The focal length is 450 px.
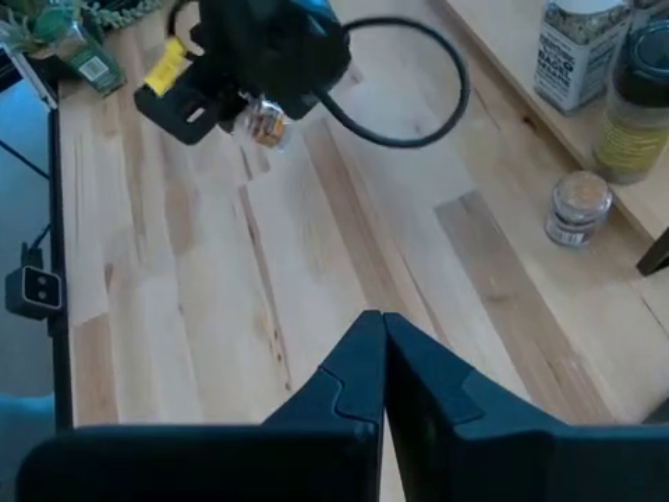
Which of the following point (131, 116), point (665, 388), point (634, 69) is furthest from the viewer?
point (131, 116)

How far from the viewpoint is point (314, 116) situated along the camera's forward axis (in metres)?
0.496

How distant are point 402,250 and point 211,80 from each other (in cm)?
21.0

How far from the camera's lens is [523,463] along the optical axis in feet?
0.130

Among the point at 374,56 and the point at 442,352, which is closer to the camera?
the point at 442,352

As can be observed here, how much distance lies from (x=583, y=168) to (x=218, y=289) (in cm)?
35.2

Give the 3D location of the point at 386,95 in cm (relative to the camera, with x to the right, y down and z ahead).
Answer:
(5.5, -16.4, 47.5)

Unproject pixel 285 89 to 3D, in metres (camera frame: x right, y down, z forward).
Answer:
(-0.029, -0.095, 0.267)

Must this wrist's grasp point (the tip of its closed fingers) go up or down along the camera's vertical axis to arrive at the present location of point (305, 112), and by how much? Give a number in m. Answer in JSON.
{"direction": "up", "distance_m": 0.108}

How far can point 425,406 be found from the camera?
0.220 ft

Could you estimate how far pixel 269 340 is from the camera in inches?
16.21

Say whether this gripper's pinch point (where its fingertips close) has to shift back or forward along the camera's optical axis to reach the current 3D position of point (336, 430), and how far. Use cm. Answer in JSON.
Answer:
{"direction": "back", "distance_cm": 7.4}

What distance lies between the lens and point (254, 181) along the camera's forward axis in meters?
0.488

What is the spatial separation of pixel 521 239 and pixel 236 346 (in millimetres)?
271

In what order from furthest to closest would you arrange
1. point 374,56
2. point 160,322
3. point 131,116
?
point 131,116 → point 374,56 → point 160,322

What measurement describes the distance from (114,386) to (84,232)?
0.663 ft

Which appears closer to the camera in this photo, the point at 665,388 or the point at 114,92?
the point at 665,388

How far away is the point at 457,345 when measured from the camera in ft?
1.178

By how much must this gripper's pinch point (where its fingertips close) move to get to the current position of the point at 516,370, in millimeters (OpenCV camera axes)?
(126, 72, 230)

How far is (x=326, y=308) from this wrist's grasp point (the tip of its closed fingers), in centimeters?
30.0

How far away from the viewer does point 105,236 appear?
528 mm

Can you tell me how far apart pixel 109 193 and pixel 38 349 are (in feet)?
3.992

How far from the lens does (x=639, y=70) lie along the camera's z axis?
236 mm

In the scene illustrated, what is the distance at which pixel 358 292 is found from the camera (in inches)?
15.86

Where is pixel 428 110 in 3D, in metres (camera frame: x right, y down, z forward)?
(0.094, -0.141, 0.451)

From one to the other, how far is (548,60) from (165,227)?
40.4 centimetres
